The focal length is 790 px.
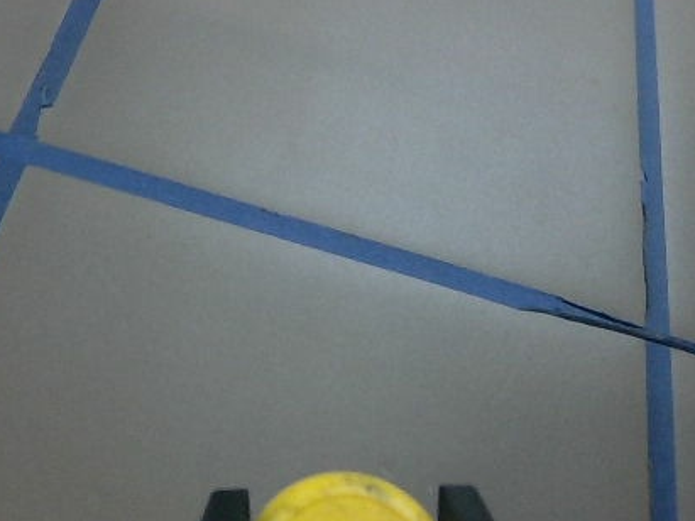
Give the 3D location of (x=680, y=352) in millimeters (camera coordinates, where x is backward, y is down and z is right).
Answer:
(-299, 34, 121)

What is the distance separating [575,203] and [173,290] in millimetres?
162

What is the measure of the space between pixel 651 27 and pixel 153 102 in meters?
0.238

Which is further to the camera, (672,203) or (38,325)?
(672,203)

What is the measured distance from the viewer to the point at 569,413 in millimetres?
275

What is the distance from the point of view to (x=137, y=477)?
8.83 inches

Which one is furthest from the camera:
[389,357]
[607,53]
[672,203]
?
[607,53]

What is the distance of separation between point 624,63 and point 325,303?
19.1cm

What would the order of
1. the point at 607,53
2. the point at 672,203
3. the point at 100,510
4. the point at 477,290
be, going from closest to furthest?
the point at 100,510 < the point at 477,290 < the point at 672,203 < the point at 607,53

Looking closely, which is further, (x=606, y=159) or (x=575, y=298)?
(x=606, y=159)

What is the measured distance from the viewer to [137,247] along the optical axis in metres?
0.255

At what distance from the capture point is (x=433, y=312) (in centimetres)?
27.7

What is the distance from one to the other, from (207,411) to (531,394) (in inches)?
4.36

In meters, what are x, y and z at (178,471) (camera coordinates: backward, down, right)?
(-0.228, 0.062, -0.050)

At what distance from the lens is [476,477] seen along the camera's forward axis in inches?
10.03

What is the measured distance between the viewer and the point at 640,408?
28.3cm

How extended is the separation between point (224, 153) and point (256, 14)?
0.069m

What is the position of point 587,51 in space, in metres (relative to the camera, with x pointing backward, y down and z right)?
(-0.358, -0.093, 0.106)

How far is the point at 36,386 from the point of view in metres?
0.227

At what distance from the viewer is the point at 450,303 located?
280mm

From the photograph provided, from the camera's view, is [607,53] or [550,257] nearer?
[550,257]

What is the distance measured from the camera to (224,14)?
1.013ft

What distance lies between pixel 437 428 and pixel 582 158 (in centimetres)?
13.6
